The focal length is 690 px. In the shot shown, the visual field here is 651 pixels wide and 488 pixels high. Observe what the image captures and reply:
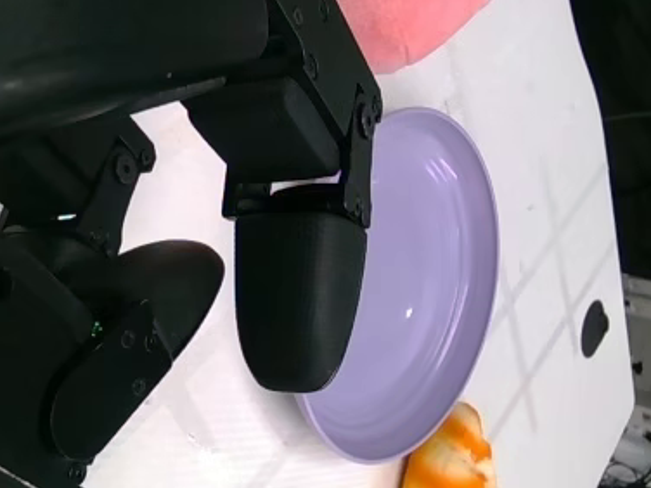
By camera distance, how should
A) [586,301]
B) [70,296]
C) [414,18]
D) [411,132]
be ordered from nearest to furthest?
[70,296]
[414,18]
[411,132]
[586,301]

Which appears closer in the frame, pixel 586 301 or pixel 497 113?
pixel 497 113

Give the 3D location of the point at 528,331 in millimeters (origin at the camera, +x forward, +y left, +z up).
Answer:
(598, -173, -75)

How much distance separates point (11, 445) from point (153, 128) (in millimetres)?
206

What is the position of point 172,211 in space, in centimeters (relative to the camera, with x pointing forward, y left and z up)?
(29.4, 6.7, 1.4)

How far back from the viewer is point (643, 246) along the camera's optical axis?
1.06m

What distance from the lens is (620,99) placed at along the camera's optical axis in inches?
36.05

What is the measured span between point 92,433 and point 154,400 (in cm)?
20.7

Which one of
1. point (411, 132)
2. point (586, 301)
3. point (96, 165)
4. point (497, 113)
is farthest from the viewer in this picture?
point (586, 301)

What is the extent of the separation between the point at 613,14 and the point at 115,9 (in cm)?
89.7

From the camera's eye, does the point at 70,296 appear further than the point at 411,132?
No

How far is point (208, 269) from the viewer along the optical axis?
0.427 ft

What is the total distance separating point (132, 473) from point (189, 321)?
0.659 feet

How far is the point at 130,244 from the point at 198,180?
0.04 meters

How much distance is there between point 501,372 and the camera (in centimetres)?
57.1

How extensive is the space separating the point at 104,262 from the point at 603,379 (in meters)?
0.75

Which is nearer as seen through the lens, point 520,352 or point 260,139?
point 260,139

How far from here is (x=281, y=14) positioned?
0.11 metres

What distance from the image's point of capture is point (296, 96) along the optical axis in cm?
12.0

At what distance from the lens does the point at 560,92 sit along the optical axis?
579mm

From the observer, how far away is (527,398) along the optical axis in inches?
24.37

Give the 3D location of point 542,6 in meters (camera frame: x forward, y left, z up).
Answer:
(0.534, -0.166, 0.183)

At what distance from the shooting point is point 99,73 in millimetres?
68
